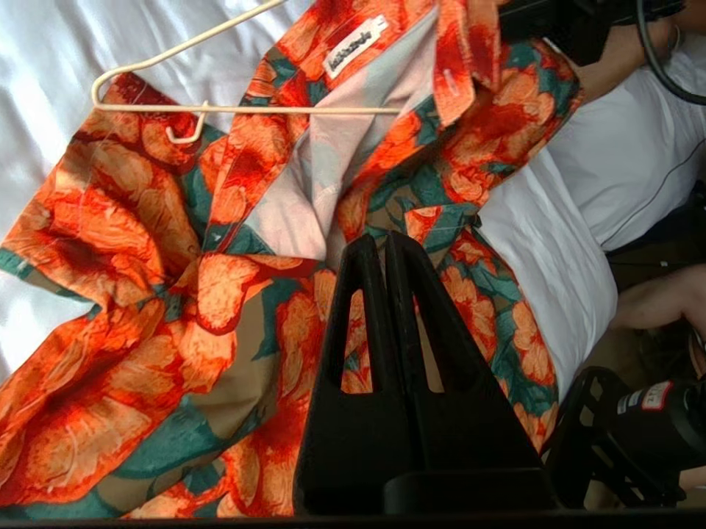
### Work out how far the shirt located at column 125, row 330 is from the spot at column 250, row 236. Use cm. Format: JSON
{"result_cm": 8.9}

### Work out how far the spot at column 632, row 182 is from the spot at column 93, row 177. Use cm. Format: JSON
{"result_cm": 117.2}

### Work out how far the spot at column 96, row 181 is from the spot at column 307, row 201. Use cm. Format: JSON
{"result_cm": 12.3}

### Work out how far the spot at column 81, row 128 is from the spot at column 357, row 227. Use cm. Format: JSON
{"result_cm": 19.0}

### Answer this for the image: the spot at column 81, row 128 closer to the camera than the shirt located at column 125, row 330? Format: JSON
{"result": false}

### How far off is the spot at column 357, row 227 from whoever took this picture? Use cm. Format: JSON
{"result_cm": 35.7}

